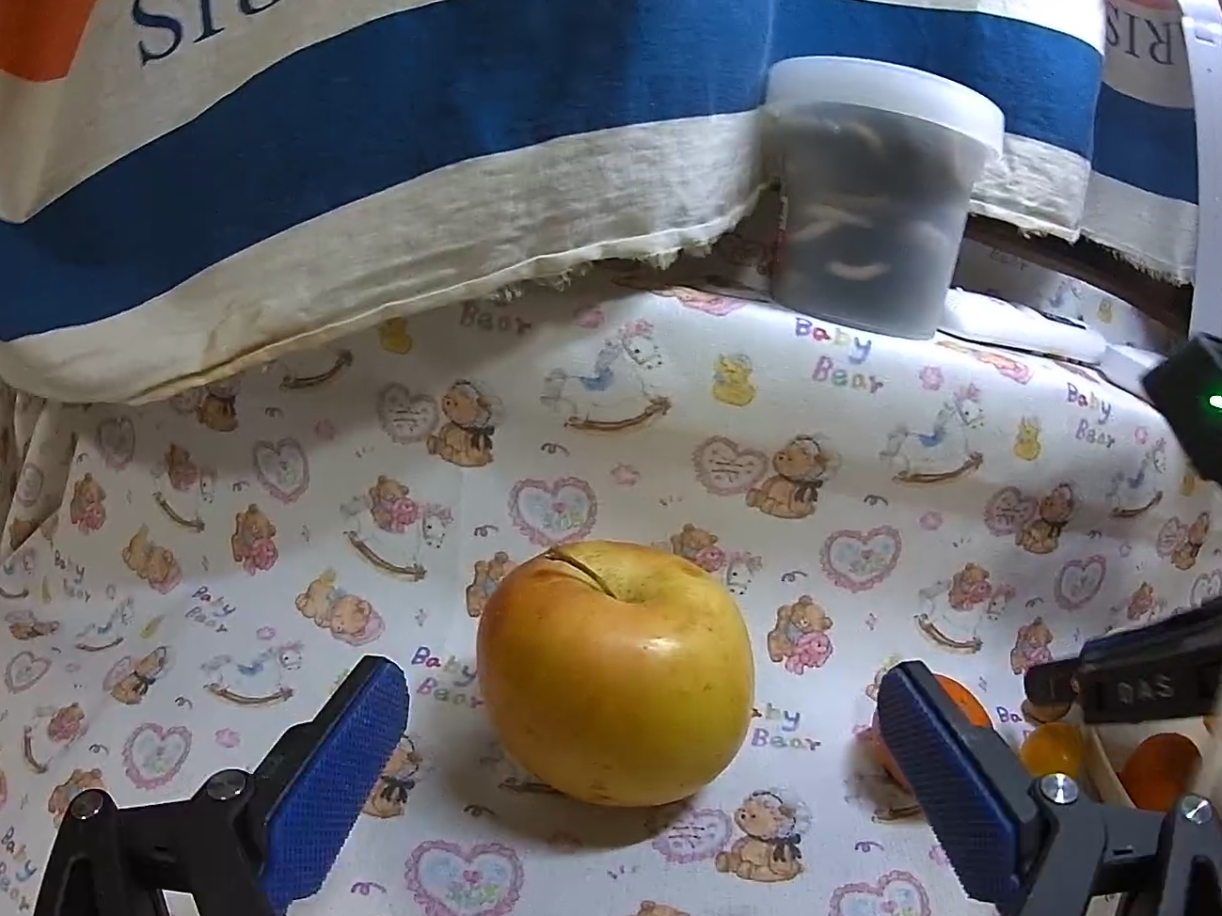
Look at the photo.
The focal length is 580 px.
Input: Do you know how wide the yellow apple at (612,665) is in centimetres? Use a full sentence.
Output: Edge to edge, the yellow apple at (612,665) spans 8.0 cm.
